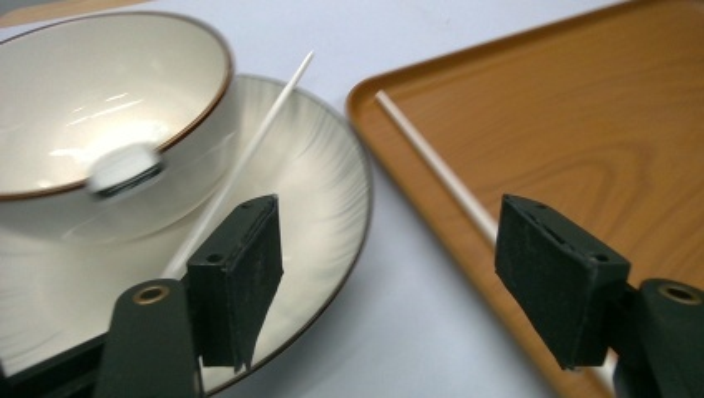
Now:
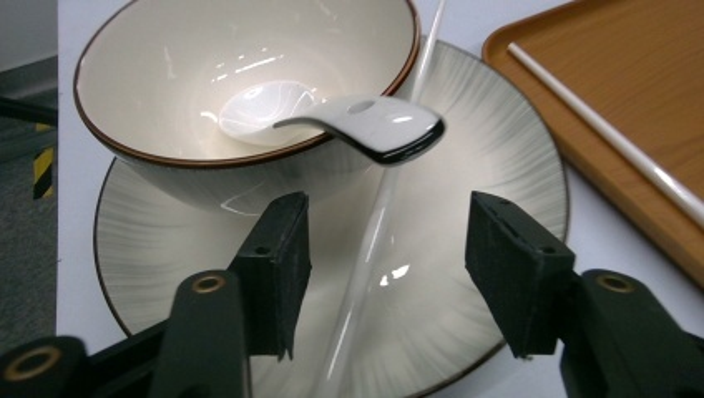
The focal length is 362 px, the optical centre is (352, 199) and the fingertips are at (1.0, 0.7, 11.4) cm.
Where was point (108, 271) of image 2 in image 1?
out of view
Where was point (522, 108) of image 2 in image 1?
[354, 149]
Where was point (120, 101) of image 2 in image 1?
out of view
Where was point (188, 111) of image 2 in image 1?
[38, 152]
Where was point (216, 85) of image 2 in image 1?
[74, 128]
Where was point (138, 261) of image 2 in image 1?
out of view
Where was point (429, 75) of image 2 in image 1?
[288, 120]
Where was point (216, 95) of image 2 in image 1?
[76, 135]
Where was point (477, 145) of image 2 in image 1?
[322, 182]
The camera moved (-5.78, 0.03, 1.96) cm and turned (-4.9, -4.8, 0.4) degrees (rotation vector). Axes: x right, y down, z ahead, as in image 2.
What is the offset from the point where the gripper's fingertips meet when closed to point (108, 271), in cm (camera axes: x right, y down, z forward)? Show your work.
Match in image 1: out of view, so can't triangulate
Estimated depth ≈ 12.4 cm
Right of the camera = (x - centre x) * depth / focal length = (108 - 352) * 12.4 / 362 = -8.4 cm
Down from the camera = (y - centre y) * depth / focal length = (271 - 199) * 12.4 / 362 = 2.5 cm
From the fingertips = (right, down, depth) - fingertips = (-8.4, 2.5, 12.4) - (1.0, 0.7, 11.4) = (-9.4, 1.8, 1.0) cm
Between the fingers? no
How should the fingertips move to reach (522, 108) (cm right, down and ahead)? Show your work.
Match in image 1: (354, 149)
Lens distortion: small
Without the rotation = (354, 149) rotated by (4.9, 4.8, -0.4) degrees = (384, 117)
Parallax in x = 384 - 522 = -138 px
Pixels from centre = 384 - 352 = 32 px
Depth = (focal length * move right - pixels from centre * move ahead) / parallax = (362 * (-5.78) - 32 * 1.96) / (-138) = (-2092.36 - 62.72) / (-138) = -2155.08 / (-138) = 15.6 cm
Right of the camera = (x - centre x) * depth / focal length = (522 - 352) * 15.6 / 362 = 7.3 cm
Down from the camera = (y - centre y) * depth / focal length = (108 - 199) * 15.6 / 362 = -3.9 cm
From the fingertips = (right, down, depth) - fingertips = (7.3, -3.9, 15.6) - (1.0, 0.7, 11.4) = (6.3, -4.6, 4.2) cm
Between the fingers? no
